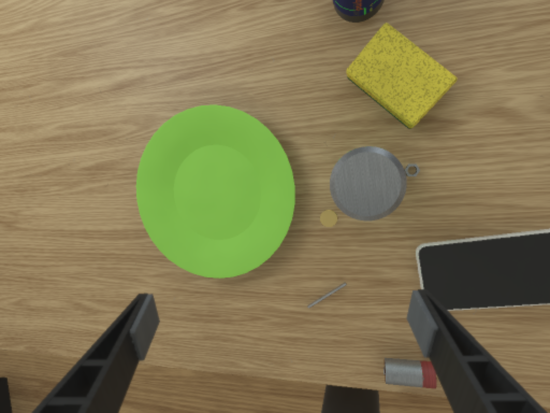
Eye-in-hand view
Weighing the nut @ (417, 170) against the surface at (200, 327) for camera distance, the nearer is the nut @ (417, 170).
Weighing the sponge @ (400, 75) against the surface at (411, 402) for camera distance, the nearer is the sponge @ (400, 75).
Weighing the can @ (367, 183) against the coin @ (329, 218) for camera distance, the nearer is the can.
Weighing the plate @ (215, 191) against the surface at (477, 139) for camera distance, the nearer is the surface at (477, 139).
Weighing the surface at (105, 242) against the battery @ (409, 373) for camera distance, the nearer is the battery @ (409, 373).
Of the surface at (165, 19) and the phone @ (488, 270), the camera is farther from the surface at (165, 19).
